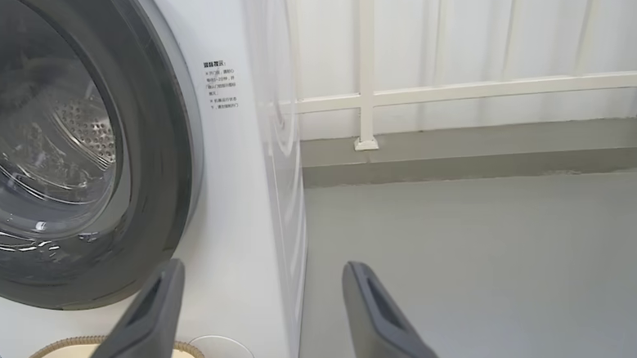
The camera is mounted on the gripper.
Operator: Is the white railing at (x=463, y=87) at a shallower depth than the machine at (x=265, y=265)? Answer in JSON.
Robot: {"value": false}
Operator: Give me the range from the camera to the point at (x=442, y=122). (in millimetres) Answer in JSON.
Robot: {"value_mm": 1348}
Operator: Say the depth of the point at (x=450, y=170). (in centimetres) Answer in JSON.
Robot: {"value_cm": 124.1}
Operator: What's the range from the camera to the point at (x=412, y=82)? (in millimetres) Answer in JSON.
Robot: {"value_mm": 1248}
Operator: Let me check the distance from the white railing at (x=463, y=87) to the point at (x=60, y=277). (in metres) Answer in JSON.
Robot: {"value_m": 1.126}
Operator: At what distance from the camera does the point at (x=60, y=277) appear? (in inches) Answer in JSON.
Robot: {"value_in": 17.2}
